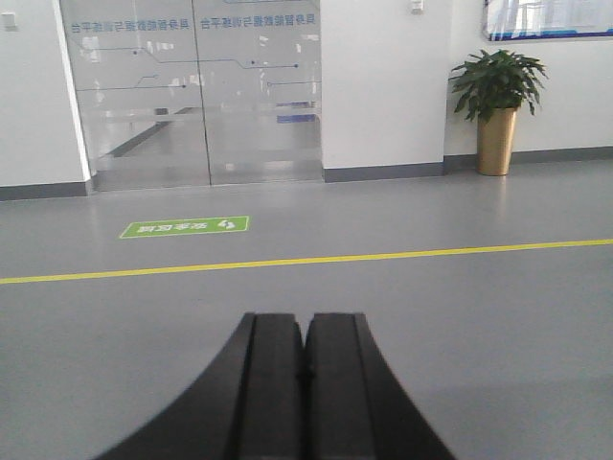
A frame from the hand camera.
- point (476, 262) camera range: 2.2 m
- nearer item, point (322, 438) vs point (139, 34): Point (322, 438)
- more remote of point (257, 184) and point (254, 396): Point (257, 184)
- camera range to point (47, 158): 3.5 m
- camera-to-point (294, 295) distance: 2.0 m
